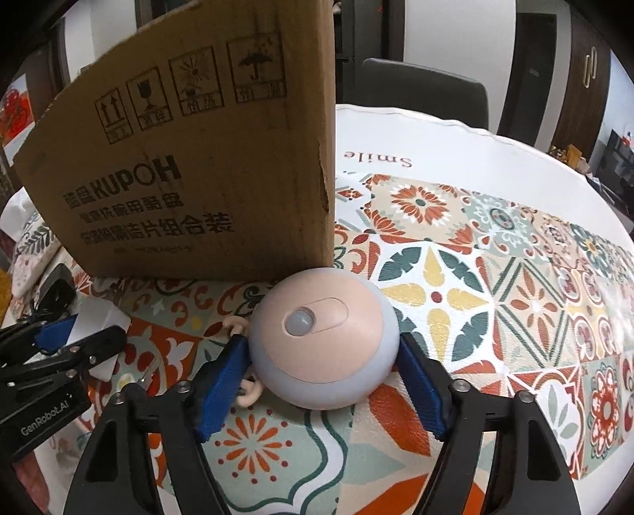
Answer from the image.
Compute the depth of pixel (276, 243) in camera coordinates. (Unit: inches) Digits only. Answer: 4.7
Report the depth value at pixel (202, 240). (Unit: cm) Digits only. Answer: 11.9
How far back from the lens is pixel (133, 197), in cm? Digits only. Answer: 9.2
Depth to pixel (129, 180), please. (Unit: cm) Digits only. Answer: 8.4
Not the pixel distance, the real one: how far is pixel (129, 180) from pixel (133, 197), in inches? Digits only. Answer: 0.4
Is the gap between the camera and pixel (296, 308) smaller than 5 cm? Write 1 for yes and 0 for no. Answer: 0
